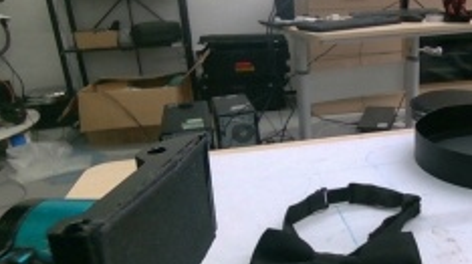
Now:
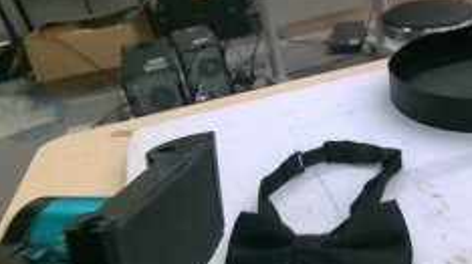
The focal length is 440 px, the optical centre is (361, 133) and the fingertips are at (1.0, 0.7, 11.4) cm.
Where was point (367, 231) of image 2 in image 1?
[383, 256]
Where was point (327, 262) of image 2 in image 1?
out of view
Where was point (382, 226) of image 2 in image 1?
[397, 253]
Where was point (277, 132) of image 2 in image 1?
[306, 174]
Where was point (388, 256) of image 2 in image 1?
out of view
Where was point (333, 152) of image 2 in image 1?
[356, 193]
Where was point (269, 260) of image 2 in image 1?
out of view
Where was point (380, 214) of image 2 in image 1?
[396, 243]
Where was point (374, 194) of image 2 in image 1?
[392, 228]
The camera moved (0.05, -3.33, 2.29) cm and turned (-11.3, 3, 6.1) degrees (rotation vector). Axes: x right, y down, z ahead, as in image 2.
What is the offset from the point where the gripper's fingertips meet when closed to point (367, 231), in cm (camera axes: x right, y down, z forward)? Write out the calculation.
Match in image 1: (383, 256)
Lens distortion: small
Without the rotation = (383, 256) rotated by (11.3, -3, -6.1) degrees = (368, 165)
Shift in y = 165 − 231 = -66 px
Pixels from centre = 165 − 133 = 32 px
Depth = (focal length × move down − pixels from centre × move ahead) ÷ shift = (440 × (-3.33) − 32 × 2.29) ÷ (-66) = (-1465.2 − 73.28) ÷ (-66) = -1538.48 ÷ (-66) = 23.3 cm
Right of the camera = (x − centre x) × depth ÷ focal length = (367 − 361) × 23.3 ÷ 440 = 0.3 cm
Down from the camera = (y − centre y) × depth ÷ focal length = (231 − 133) × 23.3 ÷ 440 = 5.2 cm
Offset = (right, down, depth) − fingertips = (0.3, 5.2, 23.3) − (1.0, 0.7, 11.4) = (-0.7, 4.5, 11.9) cm
Between the fingers? no
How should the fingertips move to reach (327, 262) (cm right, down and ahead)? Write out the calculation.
Match in image 1: out of view, so can't triangulate
Estimated depth ≈ 22.7 cm
Right of the camera = (x − centre x) × depth ÷ focal length = (327 − 361) × 22.7 ÷ 440 = -1.8 cm
Down from the camera = (y − centre y) × depth ÷ focal length = (262 − 133) × 22.7 ÷ 440 = 6.7 cm
Offset = (right, down, depth) − fingertips = (-1.8, 6.7, 22.7) − (1.0, 0.7, 11.4) = (-2.8, 6.0, 11.3) cm
Between the fingers? no
